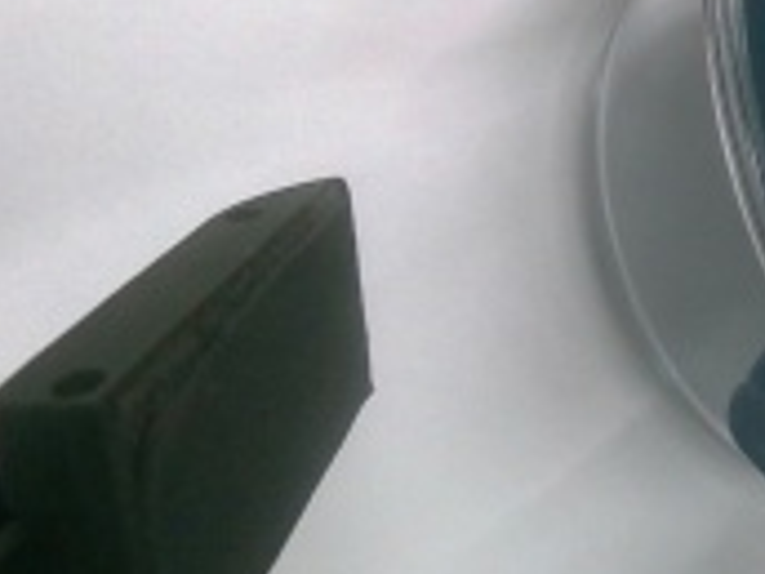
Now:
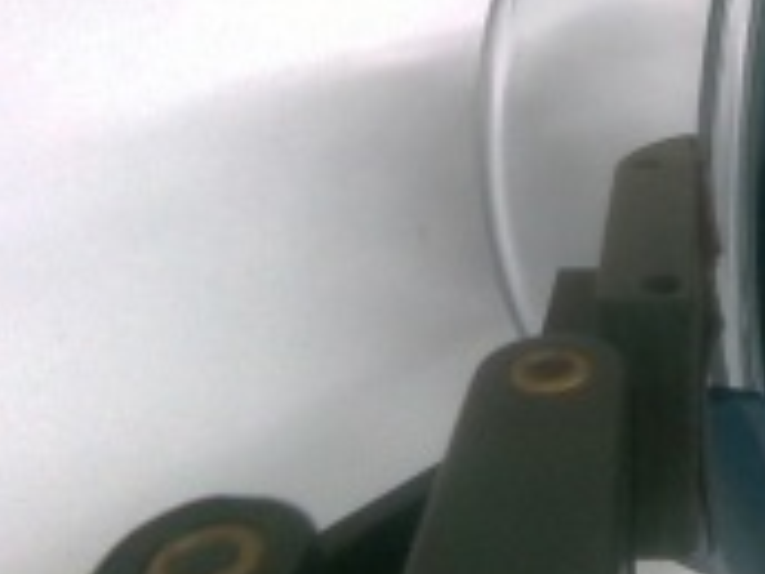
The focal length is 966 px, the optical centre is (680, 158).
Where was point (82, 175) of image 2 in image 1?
hidden
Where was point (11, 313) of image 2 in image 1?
hidden
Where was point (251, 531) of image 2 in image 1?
on the gripper
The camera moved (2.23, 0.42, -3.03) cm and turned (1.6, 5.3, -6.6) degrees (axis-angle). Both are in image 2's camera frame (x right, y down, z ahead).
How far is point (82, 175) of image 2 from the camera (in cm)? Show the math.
Same point in image 1: hidden, so can't triangulate
Depth by eye ≈ 16.1 cm
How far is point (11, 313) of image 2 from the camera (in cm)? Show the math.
Same point in image 1: hidden, so can't triangulate
Depth by eye ≈ 14.9 cm
